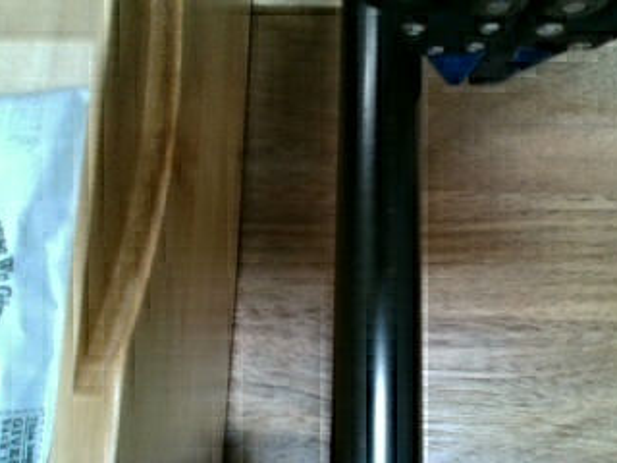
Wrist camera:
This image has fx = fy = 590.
Operator: Tell me the distance from the camera to the handle at column 378, row 290. (in inches) A rough figure will do. Number only.
Robot: 6
Operator: Any idea how far the spot at column 238, row 419 is from the spot at column 2, row 379, in inches? A rough figure will do. Number only.
Robot: 3
Operator: The spot at column 80, row 406 or the spot at column 2, row 379, farther from camera?
Robot: spot at column 2, row 379
Operator: If I'm looking through this camera, how far away is the spot at column 238, row 419, in inches? A rough figure will do. Number only.
Robot: 8
